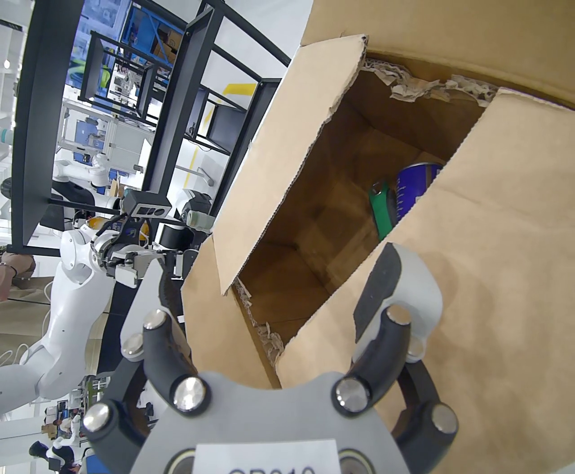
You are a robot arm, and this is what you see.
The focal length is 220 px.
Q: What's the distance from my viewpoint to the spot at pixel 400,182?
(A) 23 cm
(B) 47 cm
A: (A) 23 cm
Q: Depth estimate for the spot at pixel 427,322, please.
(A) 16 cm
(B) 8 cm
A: (B) 8 cm
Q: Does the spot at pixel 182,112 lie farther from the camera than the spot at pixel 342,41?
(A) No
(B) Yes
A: (B) Yes
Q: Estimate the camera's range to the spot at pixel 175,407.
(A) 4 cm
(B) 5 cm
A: (B) 5 cm
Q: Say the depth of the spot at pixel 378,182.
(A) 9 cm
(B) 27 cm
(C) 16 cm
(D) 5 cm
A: (B) 27 cm
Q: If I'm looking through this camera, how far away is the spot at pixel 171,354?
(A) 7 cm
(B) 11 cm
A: (A) 7 cm
